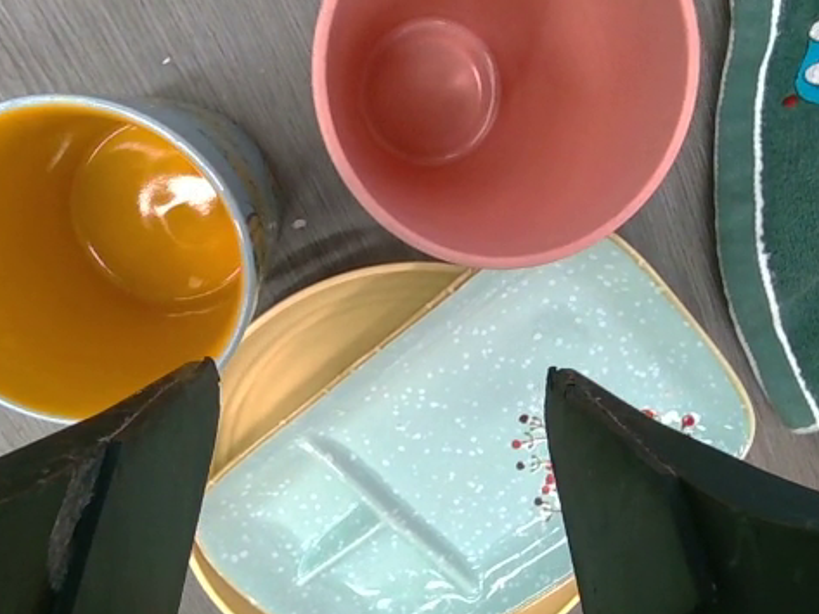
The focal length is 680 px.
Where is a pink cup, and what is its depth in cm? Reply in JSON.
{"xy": [506, 59], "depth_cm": 26.2}
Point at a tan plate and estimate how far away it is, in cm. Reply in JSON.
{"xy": [291, 353], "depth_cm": 28.3}
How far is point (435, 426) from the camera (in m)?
0.280
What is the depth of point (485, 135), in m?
0.276
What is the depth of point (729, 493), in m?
0.077
